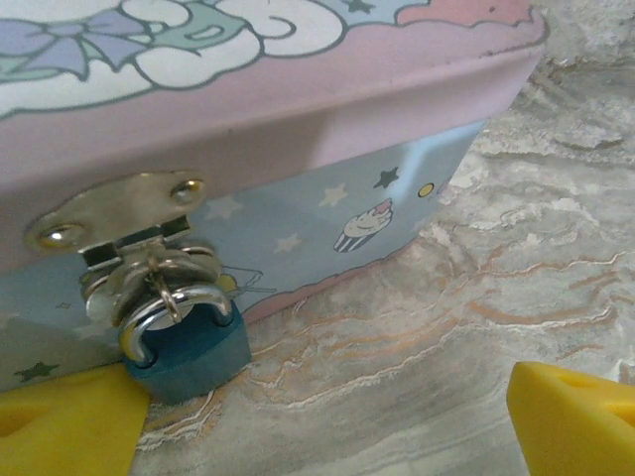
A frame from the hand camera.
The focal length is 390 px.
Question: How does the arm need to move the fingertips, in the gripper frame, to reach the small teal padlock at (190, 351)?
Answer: 2.9 centimeters left, 1.6 centimeters up, 0.7 centimeters back.

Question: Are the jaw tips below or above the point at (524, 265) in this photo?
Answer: Below.

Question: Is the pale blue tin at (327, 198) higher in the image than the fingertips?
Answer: Yes.

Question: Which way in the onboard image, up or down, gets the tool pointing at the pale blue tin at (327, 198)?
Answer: Up.

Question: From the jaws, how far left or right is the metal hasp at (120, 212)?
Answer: 2.8 centimeters left.

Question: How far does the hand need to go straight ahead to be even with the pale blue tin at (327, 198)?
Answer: 0.7 centimeters.

